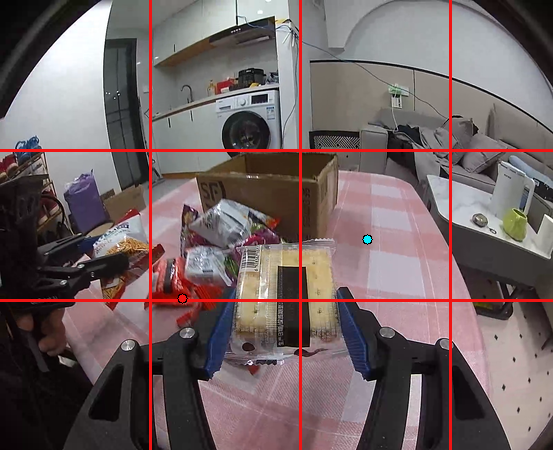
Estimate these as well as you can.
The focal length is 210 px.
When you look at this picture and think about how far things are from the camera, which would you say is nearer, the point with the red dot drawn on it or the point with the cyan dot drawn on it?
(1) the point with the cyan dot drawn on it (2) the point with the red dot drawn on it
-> 2
